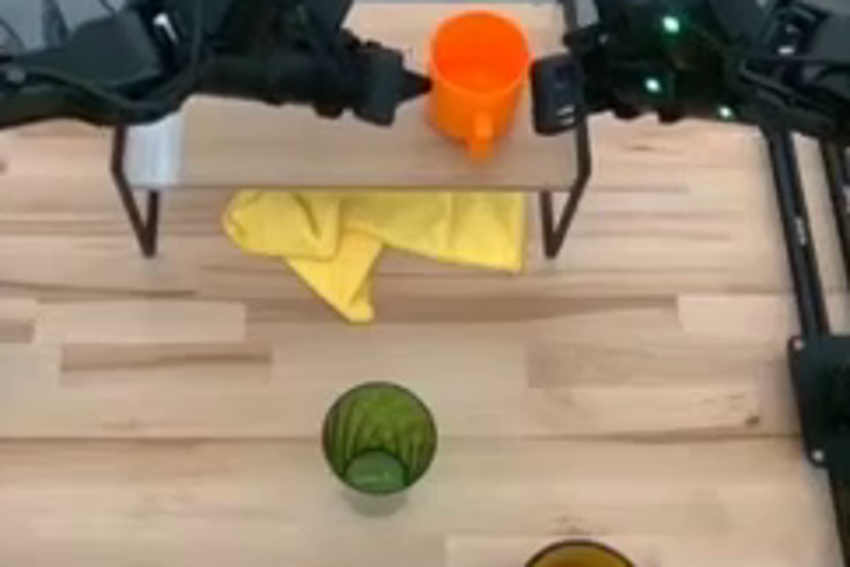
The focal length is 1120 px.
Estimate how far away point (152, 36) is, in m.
0.788
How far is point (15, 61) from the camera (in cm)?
74.7
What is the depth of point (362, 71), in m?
0.805
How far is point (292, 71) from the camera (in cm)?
83.5
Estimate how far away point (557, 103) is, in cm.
79.6
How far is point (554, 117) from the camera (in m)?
0.799
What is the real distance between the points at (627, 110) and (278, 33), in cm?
26.8
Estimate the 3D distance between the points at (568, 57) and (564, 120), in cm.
4.5
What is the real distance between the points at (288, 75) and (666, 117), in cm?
27.8
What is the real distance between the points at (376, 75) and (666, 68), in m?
0.205
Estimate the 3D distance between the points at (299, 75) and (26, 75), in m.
0.202
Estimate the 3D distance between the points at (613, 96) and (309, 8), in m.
0.237
